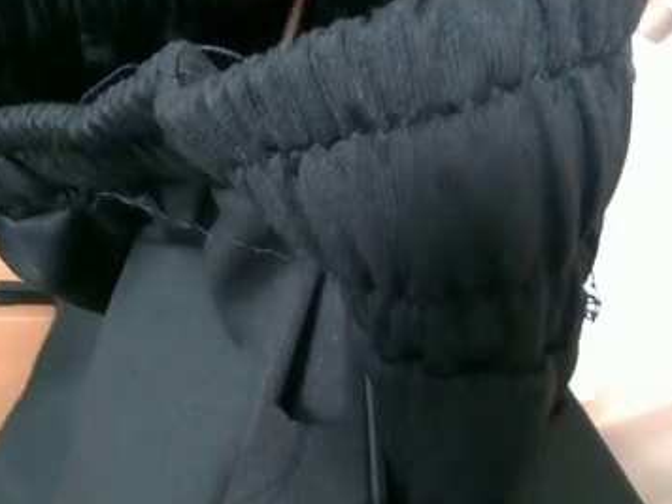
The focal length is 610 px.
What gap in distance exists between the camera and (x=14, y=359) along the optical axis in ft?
3.730

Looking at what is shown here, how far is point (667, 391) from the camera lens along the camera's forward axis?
618 millimetres

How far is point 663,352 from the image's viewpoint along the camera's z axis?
0.617 m

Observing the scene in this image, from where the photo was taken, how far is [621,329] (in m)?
0.626

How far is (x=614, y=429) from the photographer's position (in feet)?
2.152
